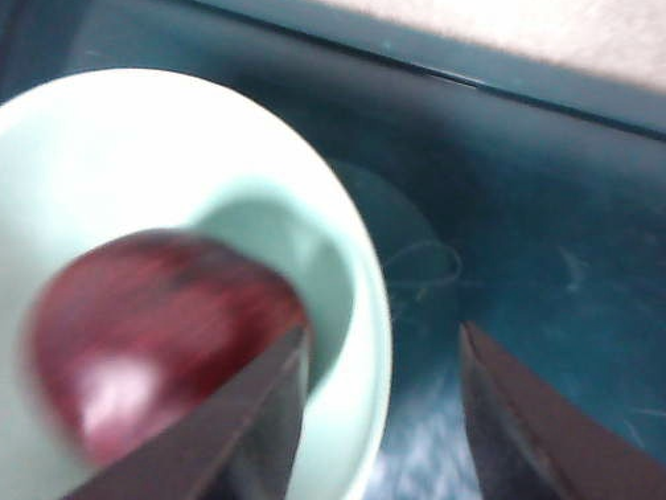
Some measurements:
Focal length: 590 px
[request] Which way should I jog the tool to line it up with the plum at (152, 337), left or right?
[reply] Left
